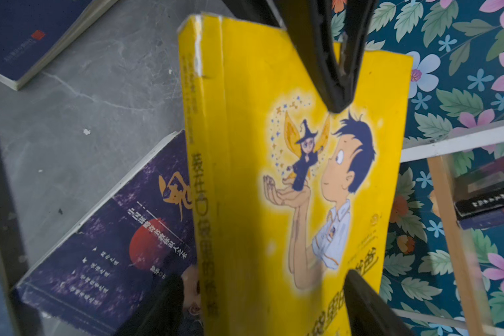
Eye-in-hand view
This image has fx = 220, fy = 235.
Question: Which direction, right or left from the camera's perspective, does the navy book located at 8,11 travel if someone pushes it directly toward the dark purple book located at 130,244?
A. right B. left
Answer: A. right

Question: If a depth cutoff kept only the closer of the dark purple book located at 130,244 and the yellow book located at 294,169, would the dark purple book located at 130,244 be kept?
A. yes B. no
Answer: B. no

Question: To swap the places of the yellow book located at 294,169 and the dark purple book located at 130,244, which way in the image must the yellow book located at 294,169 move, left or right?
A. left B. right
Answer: A. left

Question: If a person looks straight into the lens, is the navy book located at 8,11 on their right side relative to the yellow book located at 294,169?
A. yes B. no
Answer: A. yes

